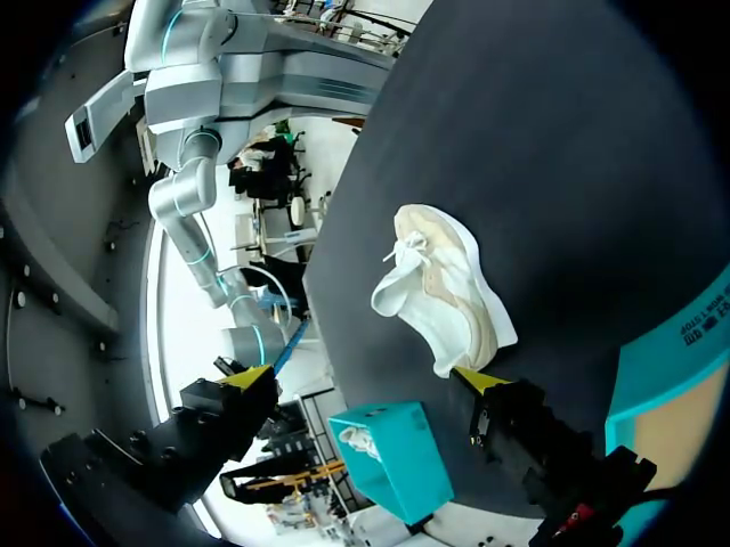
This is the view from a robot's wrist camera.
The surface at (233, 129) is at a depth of 23 inches.
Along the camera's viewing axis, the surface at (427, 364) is 18 inches out.
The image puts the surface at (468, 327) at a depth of 10 inches.
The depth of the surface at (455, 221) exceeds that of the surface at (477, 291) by 2 inches.
